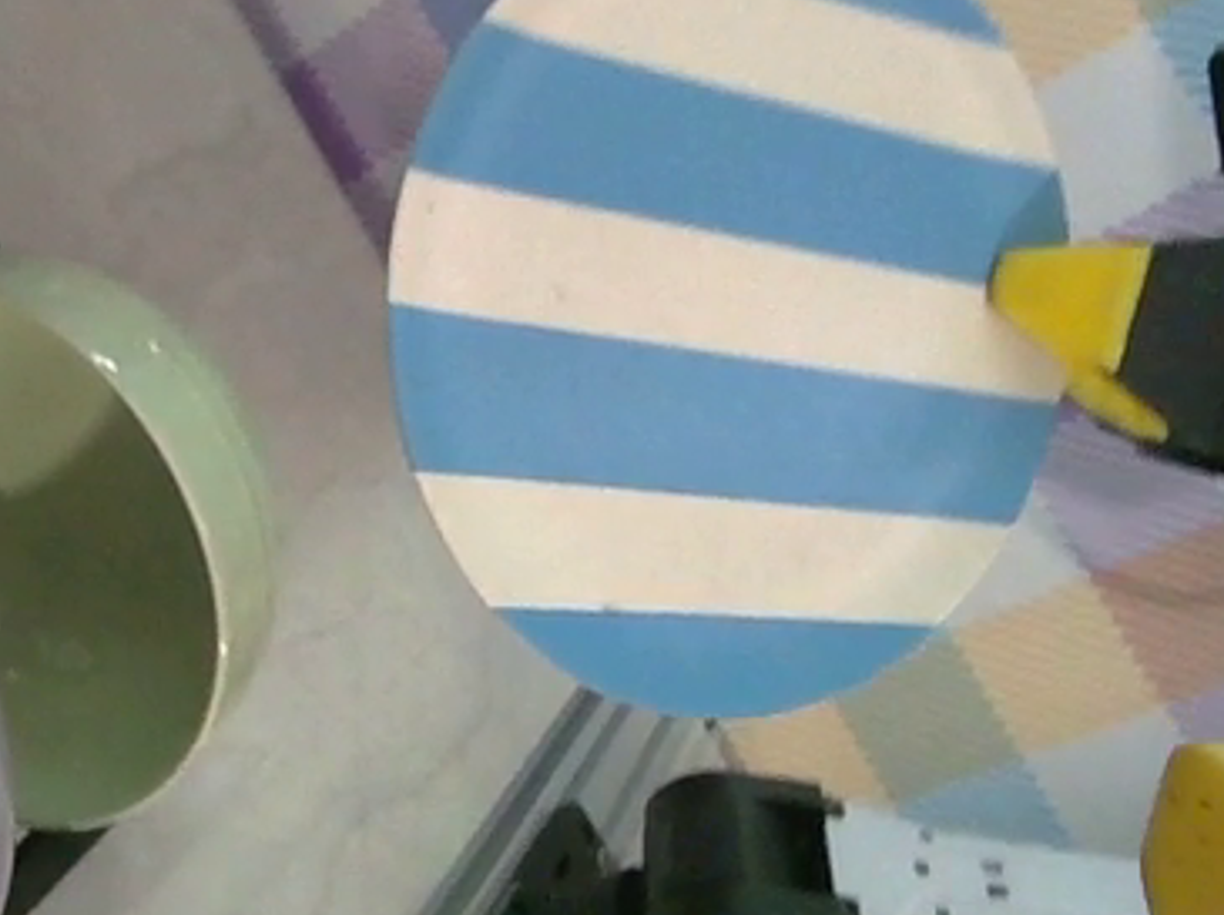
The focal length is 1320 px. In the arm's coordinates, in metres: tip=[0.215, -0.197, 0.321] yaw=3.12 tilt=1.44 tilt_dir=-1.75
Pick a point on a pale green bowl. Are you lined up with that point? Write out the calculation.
Pale green bowl: at (62, 450)
Spot straight below the gripper: below the picture
Gap right in the picture ~ 0.062 m
Gap up in the picture ~ 0.231 m
Picture right, in the arm's axes = (cos(yaw), sin(yaw)) = (cos(3.12), sin(3.12)) = (-1.000, 0.022)
Picture up, in the arm's axes = (-sin(yaw), cos(yaw)) = (-0.022, -1.000)
Move = gap right * picture right + gap up * picture up = 0.062 * (-1.000, 0.022) + 0.231 * (-0.022, -1.000) = (-0.067, -0.230) m
Target = tip + move = (0.215, -0.197) + (-0.067, -0.230) = (0.148, -0.427) m
Distance to move = sqrt((-0.067)**2 + (-0.230)**2) = 0.240 m
Lined up (within 0.02 m)? 0.240 >= 0.02, so no
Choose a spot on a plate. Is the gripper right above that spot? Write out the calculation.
Plate: at (722, 413)
Spot straight below the gripper: below the picture
Gap right in the picture ~ 0.139 m
Gap up in the picture ~ 0.190 m
Picture right, in the arm's axes = (cos(yaw), sin(yaw)) = (cos(3.12), sin(3.12)) = (-1.000, 0.022)
Picture up, in the arm's axes = (-sin(yaw), cos(yaw)) = (-0.022, -1.000)
Move = gap right * picture right + gap up * picture up = 0.139 * (-1.000, 0.022) + 0.190 * (-0.022, -1.000) = (-0.143, -0.187) m
Target = tip + move = (0.215, -0.197) + (-0.143, -0.187) = (0.072, -0.384) m
Distance to move = sqrt((-0.143)**2 + (-0.187)**2) = 0.235 m
Lined up (within 0.02 m)? 0.235 >= 0.02, so no
